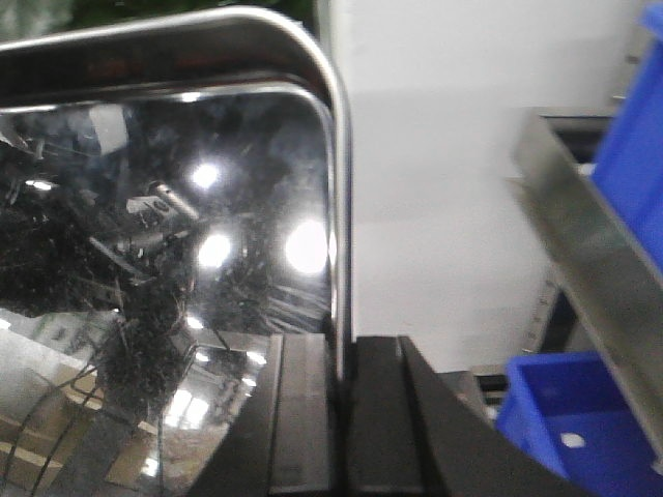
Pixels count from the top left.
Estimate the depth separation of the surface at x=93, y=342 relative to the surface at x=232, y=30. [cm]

3.4 cm.

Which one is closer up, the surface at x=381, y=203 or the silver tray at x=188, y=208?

The silver tray at x=188, y=208.

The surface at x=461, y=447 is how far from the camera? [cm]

7.2 cm.

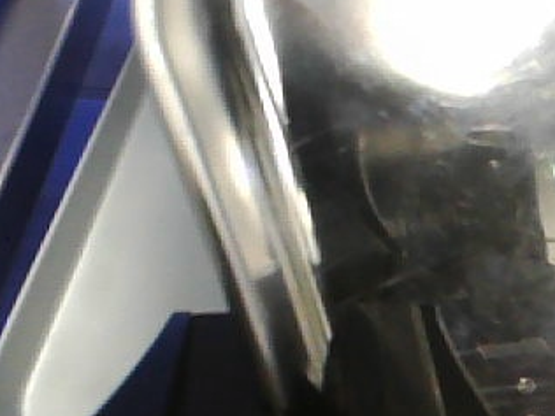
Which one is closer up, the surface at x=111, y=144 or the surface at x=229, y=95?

The surface at x=229, y=95.

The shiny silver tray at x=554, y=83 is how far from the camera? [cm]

14.0 cm.

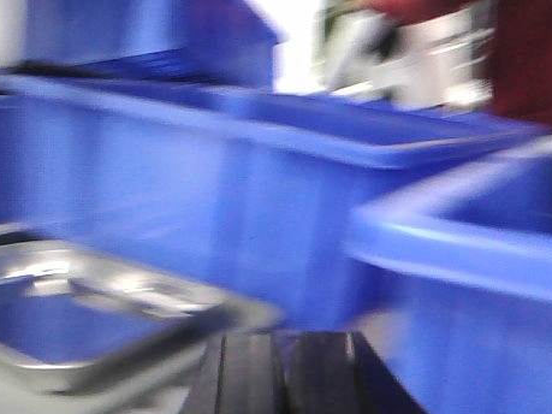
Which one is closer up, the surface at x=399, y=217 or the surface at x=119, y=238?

The surface at x=399, y=217.

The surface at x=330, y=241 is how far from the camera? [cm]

46.5 cm.

